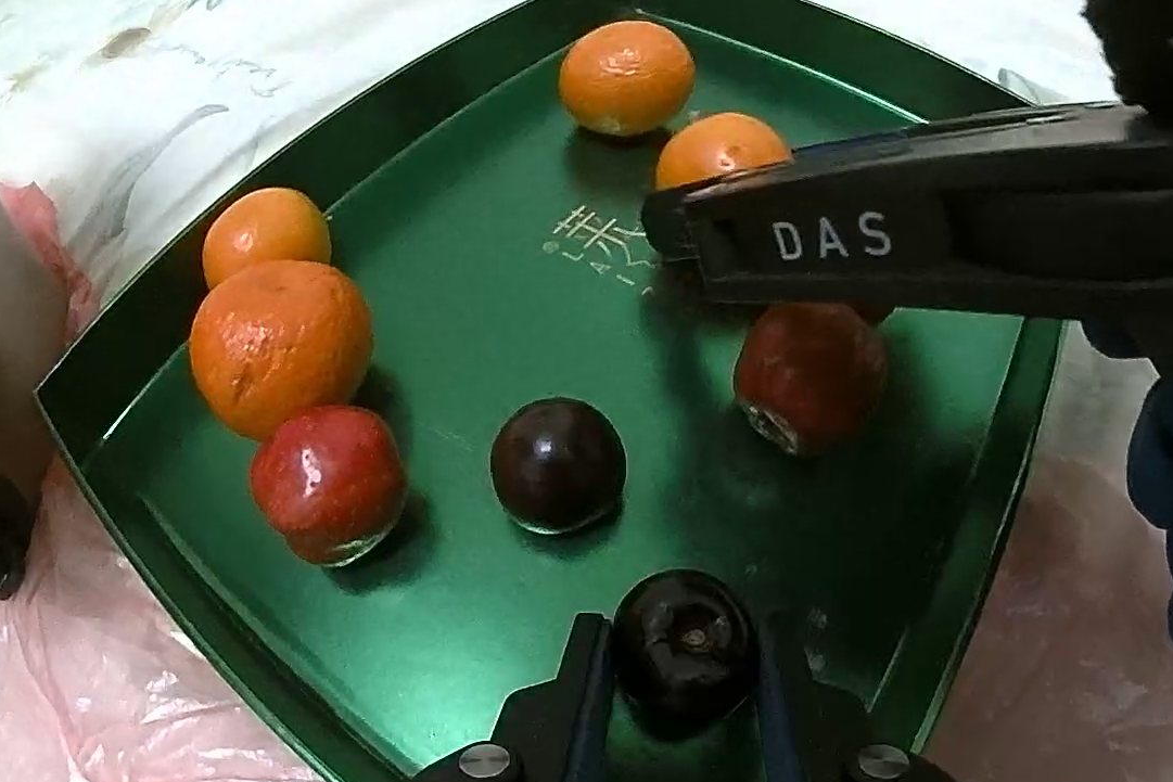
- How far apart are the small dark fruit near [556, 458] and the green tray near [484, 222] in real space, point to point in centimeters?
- 9.9cm
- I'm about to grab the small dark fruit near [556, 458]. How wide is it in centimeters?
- 2.7cm
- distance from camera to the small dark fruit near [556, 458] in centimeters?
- 12.7cm
